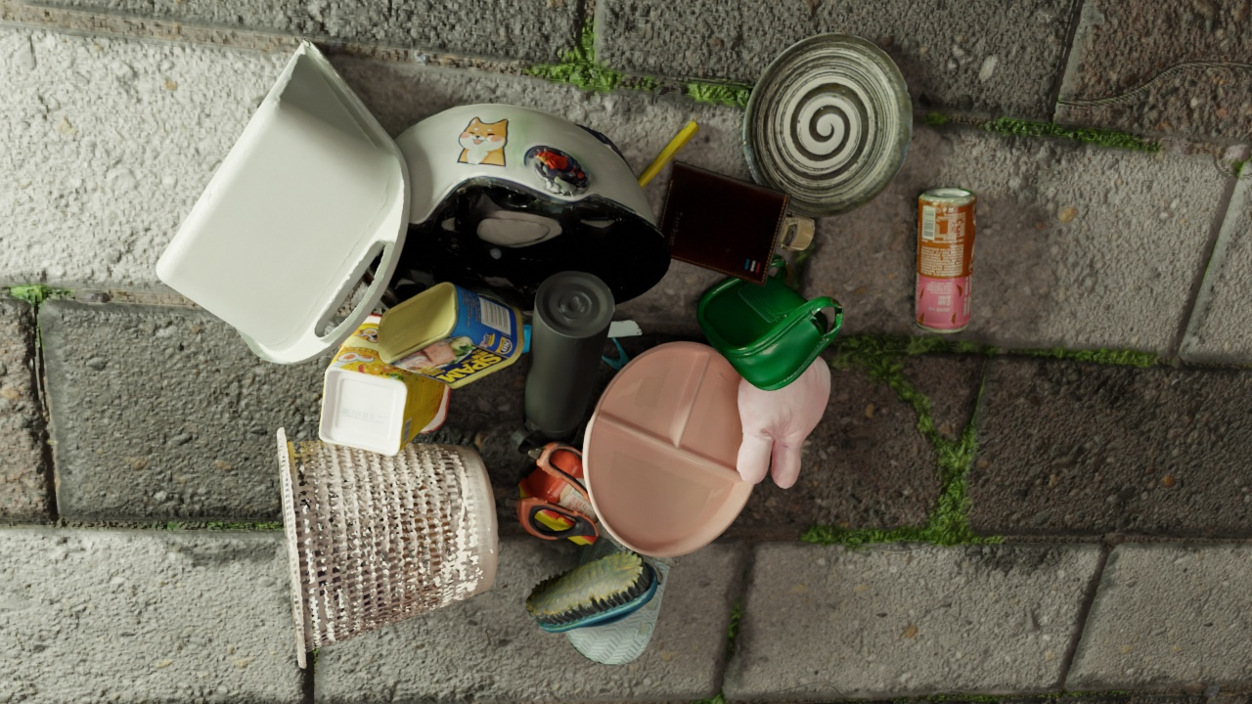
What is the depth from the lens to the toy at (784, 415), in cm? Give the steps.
Opposite edges: (820, 357), (744, 480)
True size across the line of sight ≈ 15.7 cm
Size in the image = √((820 − 744)² + (480 − 357)²) = 145 px
Focal length ≈ 900 px
Depth = focal length × true size ÷ size in the image = 900 × 15.7 ÷ 145 = 97.4 cm
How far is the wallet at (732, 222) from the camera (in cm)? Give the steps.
Opposite edges: (663, 206), (777, 239)
True size across the line of sight ≈ 11.9 cm
Size in the image = √((777 − 663)² + (239 − 206)²) = 119 px
Depth = focal length × true size ÷ size in the image = 900 × 11.9 ÷ 119 = 90.0 cm
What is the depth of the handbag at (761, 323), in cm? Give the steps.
Opposite edges: (710, 288), (805, 372)
True size across the line of sight ≈ 12.9 cm
Size in the image = √((805 − 710)² + (372 − 288)²) = 127 px
Depth = focal length × true size ÷ size in the image = 900 × 12.9 ÷ 127 = 91.4 cm
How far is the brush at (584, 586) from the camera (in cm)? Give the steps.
Opposite edges: (534, 618), (655, 569)
True size across the line of sight ≈ 13.7 cm
Size in the image = √((655 − 534)² + (618 − 569)²) = 131 px
Depth = focal length × true size ÷ size in the image = 900 × 13.7 ÷ 131 = 94.1 cm
